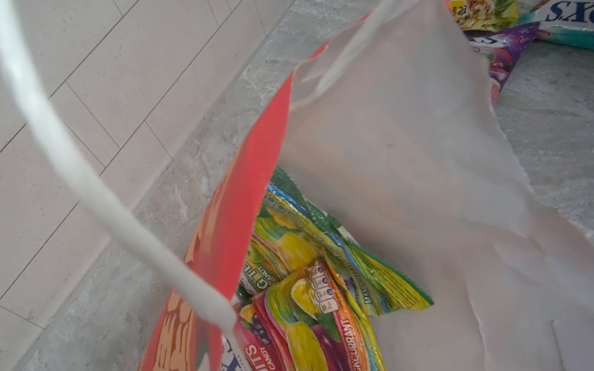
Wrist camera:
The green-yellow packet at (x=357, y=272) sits 12.8 inches from the camera.
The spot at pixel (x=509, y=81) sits 19.2 inches from the camera.
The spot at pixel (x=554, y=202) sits 15.1 inches from the camera.
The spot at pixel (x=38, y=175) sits 16.2 inches from the camera.
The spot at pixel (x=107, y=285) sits 17.6 inches from the camera.
